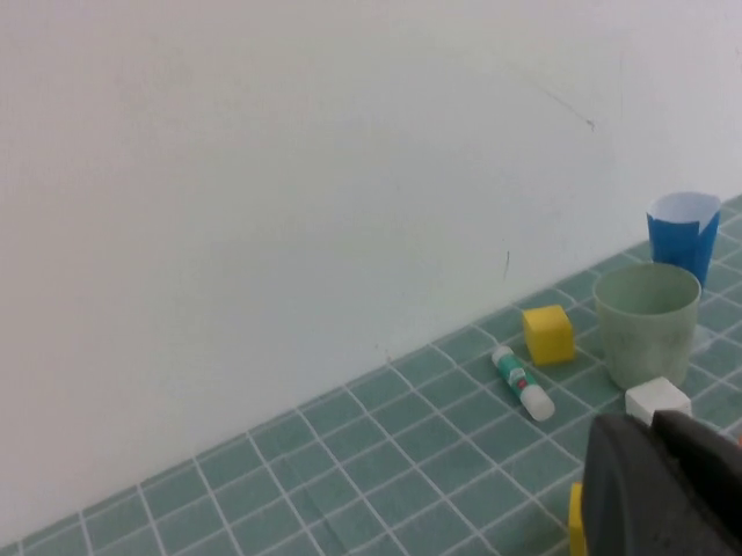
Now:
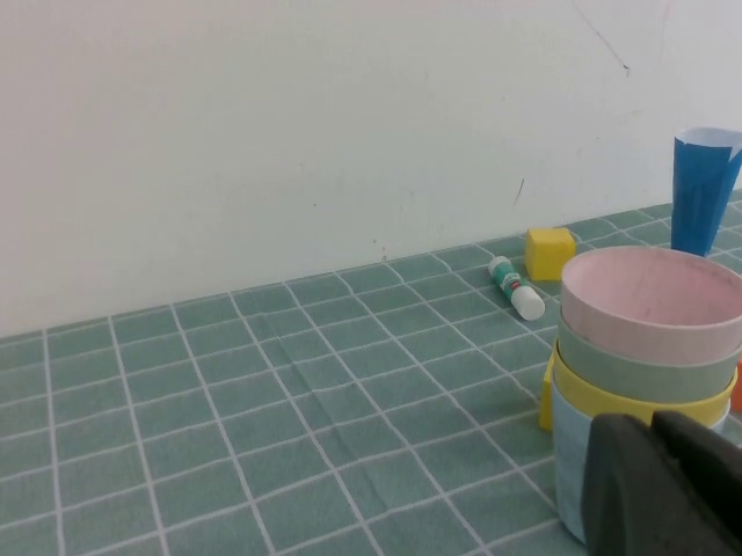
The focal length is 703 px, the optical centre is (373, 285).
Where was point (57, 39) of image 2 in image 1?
[38, 261]
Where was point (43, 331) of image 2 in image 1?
[79, 515]
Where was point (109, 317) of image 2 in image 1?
[138, 486]
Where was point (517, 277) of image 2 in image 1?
[522, 373]
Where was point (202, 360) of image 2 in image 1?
[236, 528]
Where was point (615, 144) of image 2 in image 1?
[591, 199]
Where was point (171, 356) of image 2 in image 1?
[206, 526]
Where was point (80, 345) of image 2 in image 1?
[117, 528]
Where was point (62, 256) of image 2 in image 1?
[82, 445]
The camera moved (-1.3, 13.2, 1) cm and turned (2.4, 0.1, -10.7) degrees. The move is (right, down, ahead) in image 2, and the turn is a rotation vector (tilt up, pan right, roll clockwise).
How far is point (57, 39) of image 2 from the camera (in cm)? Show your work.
In image 1: (38, 261)
Lens distortion: small
Without the rotation = (38, 261) rotated by (-2.4, -0.1, 10.7) degrees = (45, 228)
Shift in y = 228 - 39 = 189 px
Pixels from centre = 228 - 285 = -57 px
Depth = (focal length * move down - pixels from centre * move ahead) / shift = (703 * 13.2 - (-57) * 1) / 189 = (9279.6 - (-57)) / 189 = 9336.6 / 189 = 49.4 cm
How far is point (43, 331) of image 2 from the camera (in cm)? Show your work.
In image 1: (79, 515)
Lens distortion: small
Without the rotation = (79, 515) rotated by (-2.4, -0.1, 10.7) degrees = (33, 488)
Shift in y = 488 - 331 = 157 px
Pixels from centre = 488 - 285 = 203 px
Depth = (focal length * move down - pixels from centre * move ahead) / shift = (703 * 13.2 - 203 * 1) / 157 = (9279.6 - 203) / 157 = 9076.6 / 157 = 57.8 cm
